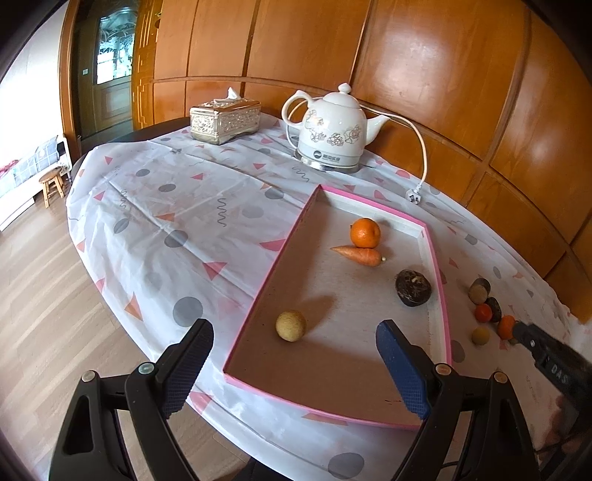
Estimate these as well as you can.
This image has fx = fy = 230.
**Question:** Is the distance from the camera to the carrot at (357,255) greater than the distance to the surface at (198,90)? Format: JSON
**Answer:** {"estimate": false}

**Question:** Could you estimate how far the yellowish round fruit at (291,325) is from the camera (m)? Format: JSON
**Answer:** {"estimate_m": 0.174}

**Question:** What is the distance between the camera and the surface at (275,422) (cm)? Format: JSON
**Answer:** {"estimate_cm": 14.8}

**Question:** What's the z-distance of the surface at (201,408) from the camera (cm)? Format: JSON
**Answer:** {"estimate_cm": 15.7}

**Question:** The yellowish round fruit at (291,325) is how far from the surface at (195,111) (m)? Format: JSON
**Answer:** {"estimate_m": 0.560}

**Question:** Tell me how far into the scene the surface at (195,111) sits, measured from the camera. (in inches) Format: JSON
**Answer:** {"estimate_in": 17.6}

